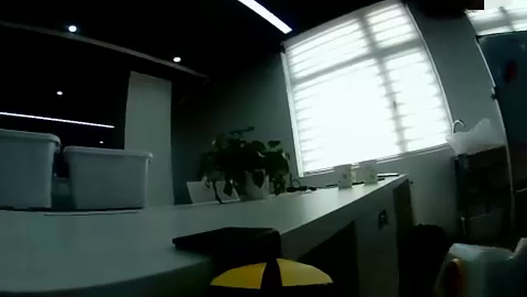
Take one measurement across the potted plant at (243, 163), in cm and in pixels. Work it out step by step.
Physical size ≈ 39.5 cm
Opposite edges: (200, 167), (288, 160)
Size in pixels = √((288 − 200)² + (167 − 160)²) = 88 px
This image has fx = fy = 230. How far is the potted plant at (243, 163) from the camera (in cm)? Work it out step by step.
Distance = focal length × physical size ÷ size in pixels = 230 × 39.5 ÷ 88 = 103.2 cm
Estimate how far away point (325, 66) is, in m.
2.631
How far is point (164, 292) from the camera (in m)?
0.074
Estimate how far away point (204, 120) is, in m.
3.945
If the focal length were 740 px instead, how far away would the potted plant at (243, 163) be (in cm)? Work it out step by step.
Distance = focal length × physical size ÷ size in pixels = 740 × 39.5 ÷ 88 = 332.2 cm
